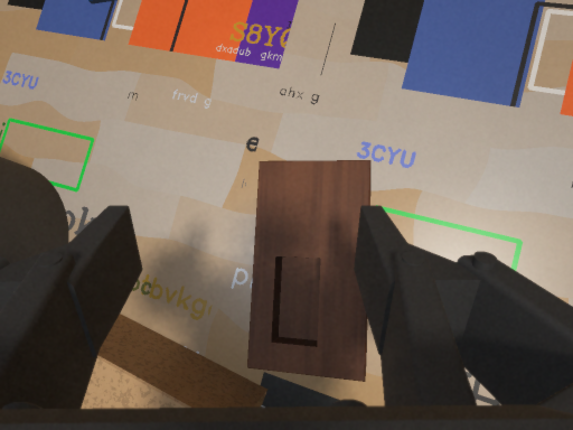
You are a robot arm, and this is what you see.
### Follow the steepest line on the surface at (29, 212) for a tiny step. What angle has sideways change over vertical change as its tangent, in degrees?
4 deg

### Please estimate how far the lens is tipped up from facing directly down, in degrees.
14 deg

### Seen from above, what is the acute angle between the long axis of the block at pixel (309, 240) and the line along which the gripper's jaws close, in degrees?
87 deg

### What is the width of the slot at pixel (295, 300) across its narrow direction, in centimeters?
2 cm

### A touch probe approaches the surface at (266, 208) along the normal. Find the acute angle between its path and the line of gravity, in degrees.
0 deg

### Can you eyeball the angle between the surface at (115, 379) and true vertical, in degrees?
90 deg

